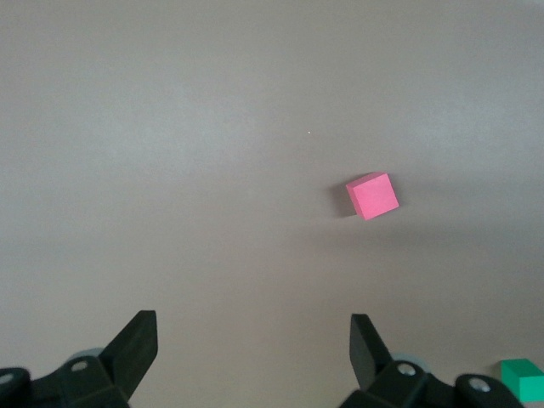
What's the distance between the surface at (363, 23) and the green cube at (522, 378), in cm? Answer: 68.3
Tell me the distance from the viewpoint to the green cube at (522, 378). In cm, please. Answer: 58.6
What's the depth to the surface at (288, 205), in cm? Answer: 59.8
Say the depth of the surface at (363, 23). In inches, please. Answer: 21.6
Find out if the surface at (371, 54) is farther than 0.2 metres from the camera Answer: Yep.
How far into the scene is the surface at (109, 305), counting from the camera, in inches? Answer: 25.1
